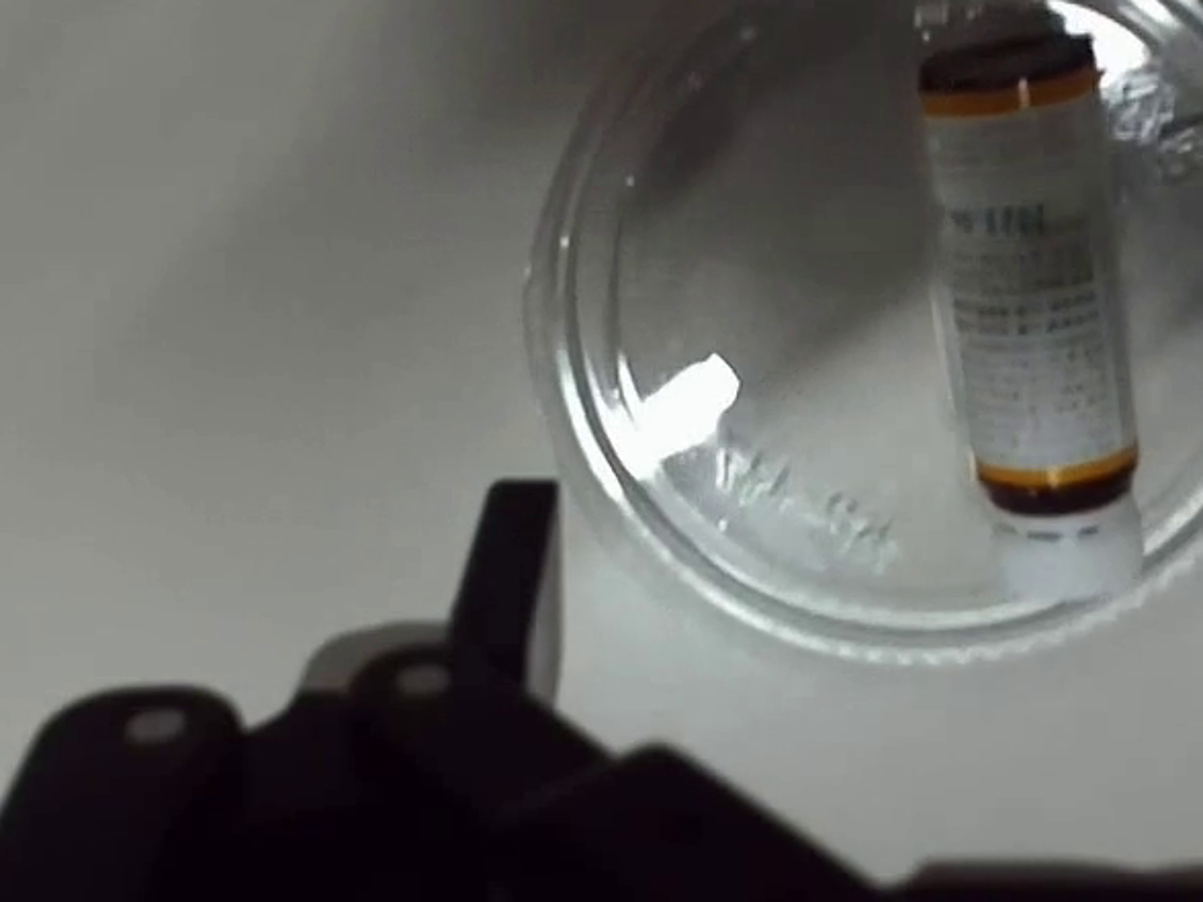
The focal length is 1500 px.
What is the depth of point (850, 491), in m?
0.24
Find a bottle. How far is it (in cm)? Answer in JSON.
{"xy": [1032, 295], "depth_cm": 20.8}
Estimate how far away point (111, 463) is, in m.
0.25
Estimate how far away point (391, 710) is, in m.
0.11
